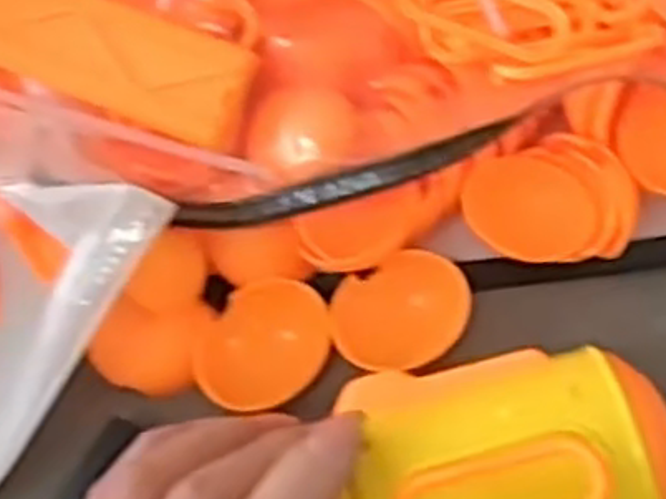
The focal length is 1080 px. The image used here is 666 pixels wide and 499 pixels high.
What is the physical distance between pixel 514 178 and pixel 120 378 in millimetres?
140

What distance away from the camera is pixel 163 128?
1.084 ft

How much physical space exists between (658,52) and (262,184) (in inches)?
5.10

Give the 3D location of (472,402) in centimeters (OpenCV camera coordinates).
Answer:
(3.8, 4.0, 29.1)

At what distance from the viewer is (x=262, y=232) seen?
13.76 inches

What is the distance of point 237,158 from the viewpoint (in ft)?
1.106

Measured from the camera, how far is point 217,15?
342 millimetres

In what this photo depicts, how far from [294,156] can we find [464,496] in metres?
0.114

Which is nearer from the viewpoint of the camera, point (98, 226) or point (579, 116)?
point (98, 226)

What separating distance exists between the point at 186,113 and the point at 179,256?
47 millimetres

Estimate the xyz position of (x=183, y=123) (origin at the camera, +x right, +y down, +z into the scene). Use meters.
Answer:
(-0.045, -0.038, 0.328)

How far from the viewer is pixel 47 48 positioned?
330mm

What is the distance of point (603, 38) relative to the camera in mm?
328

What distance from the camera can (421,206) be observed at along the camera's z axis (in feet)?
1.108

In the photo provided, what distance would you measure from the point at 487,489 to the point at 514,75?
124 millimetres

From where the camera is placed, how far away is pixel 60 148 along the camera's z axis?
1.120 feet

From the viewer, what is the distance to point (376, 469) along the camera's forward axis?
0.282 meters

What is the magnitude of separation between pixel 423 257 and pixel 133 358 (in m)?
0.095

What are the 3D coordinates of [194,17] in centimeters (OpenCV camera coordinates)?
(-4.4, -7.4, 34.4)

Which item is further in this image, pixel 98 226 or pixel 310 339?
pixel 310 339
